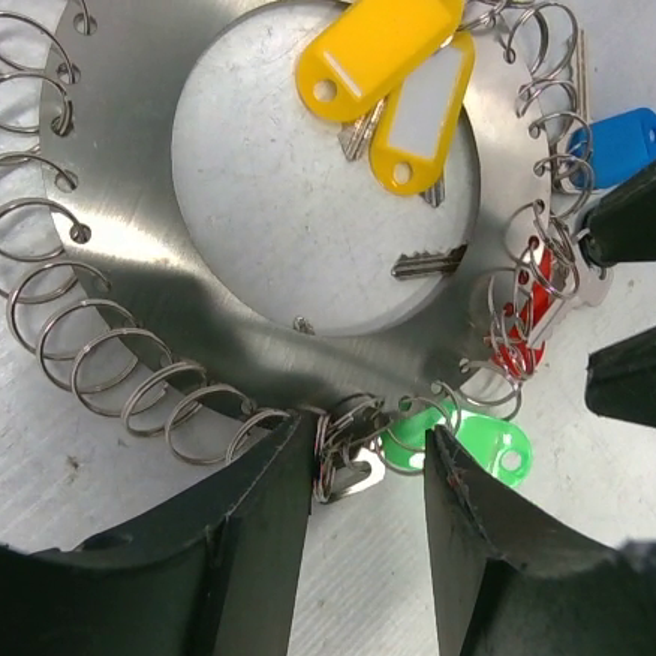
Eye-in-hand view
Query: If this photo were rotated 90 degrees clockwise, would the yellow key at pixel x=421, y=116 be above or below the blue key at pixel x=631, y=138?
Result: above
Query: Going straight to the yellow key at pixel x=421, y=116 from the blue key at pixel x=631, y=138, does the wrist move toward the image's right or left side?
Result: left
